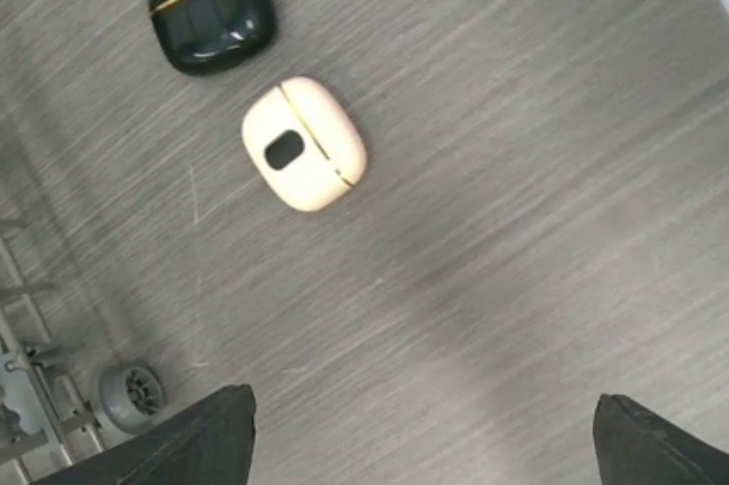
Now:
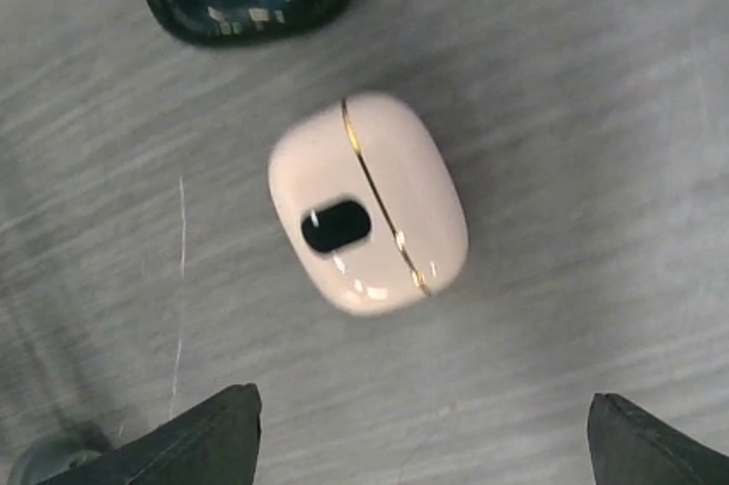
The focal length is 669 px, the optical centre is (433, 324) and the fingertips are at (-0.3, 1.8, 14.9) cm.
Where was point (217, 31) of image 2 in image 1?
[205, 60]
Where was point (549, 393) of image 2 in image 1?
[440, 250]
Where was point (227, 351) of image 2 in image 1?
[231, 275]
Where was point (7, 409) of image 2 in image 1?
[81, 364]
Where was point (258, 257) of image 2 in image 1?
[243, 204]
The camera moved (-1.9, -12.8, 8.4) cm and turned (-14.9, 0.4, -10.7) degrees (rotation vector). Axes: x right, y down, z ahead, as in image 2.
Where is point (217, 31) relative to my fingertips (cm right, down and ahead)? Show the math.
Same point in image 1: (205, 60)
Lens distortion: small
Corrected for the turn = (205, 60) rotated by (14.9, -0.4, 10.7) degrees = (241, -218)
Shift in y = -218 - 31 = -249 px
Pixels from centre = -218 - 324 = -542 px
Depth = (focal length · move down - pixels from centre · move ahead) / shift = (669 · (-12.8) - (-542) · 8.4) / (-249) = (-8563.2 - (-4552.8)) / (-249) = -4010.4 / (-249) = 16.1 cm
Right of the camera = (x - centre x) · depth / focal length = (217 - 433) · 16.1 / 669 = -5.2 cm
Down from the camera = (y - centre y) · depth / focal length = (31 - 324) · 16.1 / 669 = -7.1 cm
Offset = (right, down, depth) - fingertips = (-5.2, -7.1, 16.1) - (-0.3, 1.8, 14.9) = (-4.9, -8.9, 1.2) cm
Is that point where the fingertips would close? no
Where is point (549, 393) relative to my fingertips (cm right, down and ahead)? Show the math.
Same point in image 1: (440, 250)
Lens distortion: small
Corrected for the turn = (440, 250) rotated by (14.9, -0.4, 10.7) degrees = (467, 68)
Shift in y = 68 - 393 = -325 px
Pixels from centre = 68 - 324 = -256 px
Depth = (focal length · move down - pixels from centre · move ahead) / shift = (669 · (-12.8) - (-256) · 8.4) / (-325) = (-8563.2 - (-2150.4)) / (-325) = -6412.8 / (-325) = 19.7 cm
Right of the camera = (x - centre x) · depth / focal length = (549 - 433) · 19.7 / 669 = 3.4 cm
Down from the camera = (y - centre y) · depth / focal length = (393 - 324) · 19.7 / 669 = 2.0 cm
Offset = (right, down, depth) - fingertips = (3.4, 2.0, 19.7) - (-0.3, 1.8, 14.9) = (3.7, 0.2, 4.8) cm
Is that point where the fingertips would close? no
